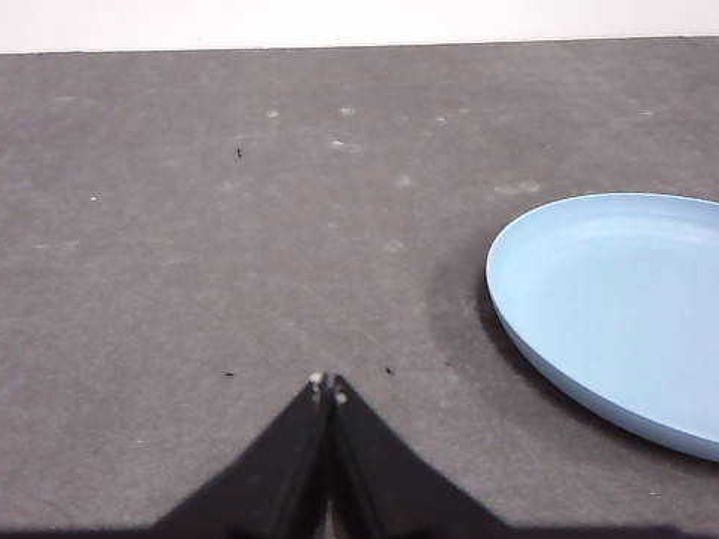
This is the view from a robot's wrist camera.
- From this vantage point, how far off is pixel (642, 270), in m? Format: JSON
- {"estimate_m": 0.377}
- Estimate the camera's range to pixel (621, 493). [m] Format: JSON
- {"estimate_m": 0.260}
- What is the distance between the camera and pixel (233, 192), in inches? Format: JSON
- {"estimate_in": 17.8}
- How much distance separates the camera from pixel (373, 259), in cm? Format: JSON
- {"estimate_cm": 39.0}
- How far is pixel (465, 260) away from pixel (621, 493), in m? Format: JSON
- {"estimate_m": 0.164}
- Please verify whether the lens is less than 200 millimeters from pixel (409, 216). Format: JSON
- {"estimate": false}
